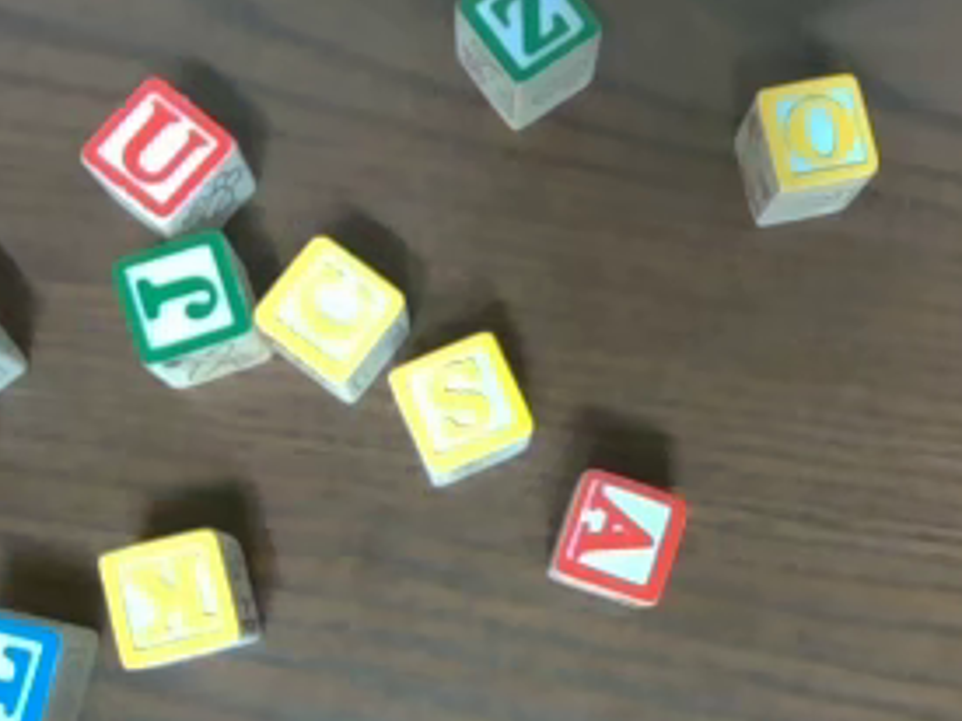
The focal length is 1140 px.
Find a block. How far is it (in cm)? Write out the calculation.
Position in the image: (529, 29)
Endpoints: (474, 76), (584, 2)
Apparent size = sqrt((584 - 474)**2 + (76 - 2)**2) = 133 px
True size ~ 3.6 cm
Depth = focal length * true size / apparent size = 1140 * 3.6 / 133 = 30.9 cm
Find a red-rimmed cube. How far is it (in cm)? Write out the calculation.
Position in the image: (166, 162)
Endpoints: (131, 209), (212, 121)
Apparent size = sqrt((212 - 131)**2 + (209 - 121)**2) = 120 px
True size ~ 3.1 cm
Depth = focal length * true size / apparent size = 1140 * 3.1 / 120 = 29.4 cm
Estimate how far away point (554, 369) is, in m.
0.332
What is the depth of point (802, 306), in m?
0.340
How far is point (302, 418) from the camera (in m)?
0.324
